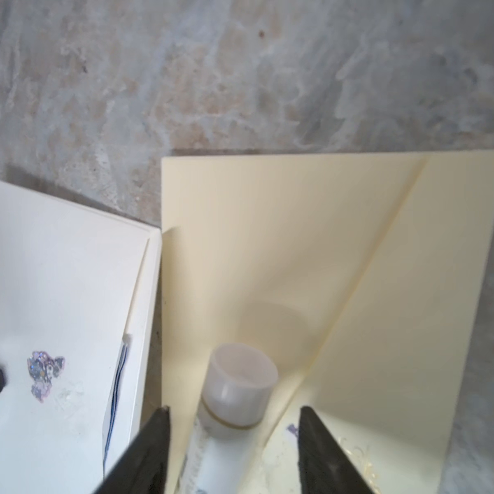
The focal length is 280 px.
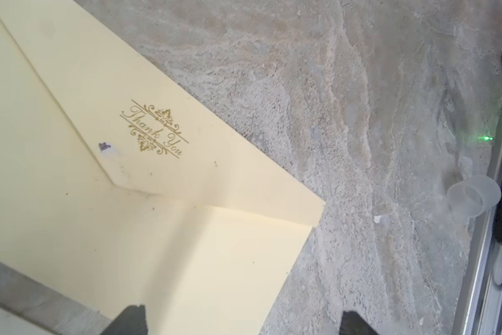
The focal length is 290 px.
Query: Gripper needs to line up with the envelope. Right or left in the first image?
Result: right
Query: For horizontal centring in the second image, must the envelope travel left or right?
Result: right
